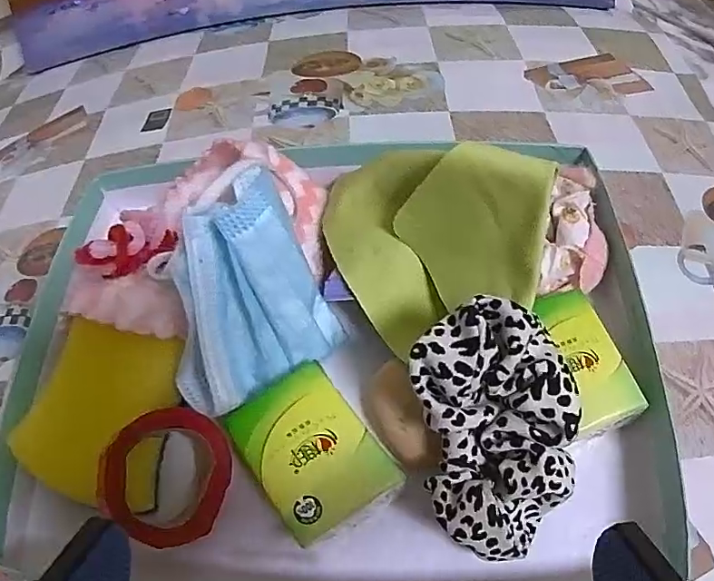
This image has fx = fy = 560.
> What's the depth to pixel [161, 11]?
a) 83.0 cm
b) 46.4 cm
b) 46.4 cm
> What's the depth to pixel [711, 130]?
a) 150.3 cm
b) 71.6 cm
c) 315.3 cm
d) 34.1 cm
d) 34.1 cm
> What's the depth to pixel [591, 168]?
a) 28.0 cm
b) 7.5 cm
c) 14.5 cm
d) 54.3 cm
a) 28.0 cm
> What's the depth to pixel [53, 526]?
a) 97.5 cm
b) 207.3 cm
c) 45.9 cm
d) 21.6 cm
d) 21.6 cm
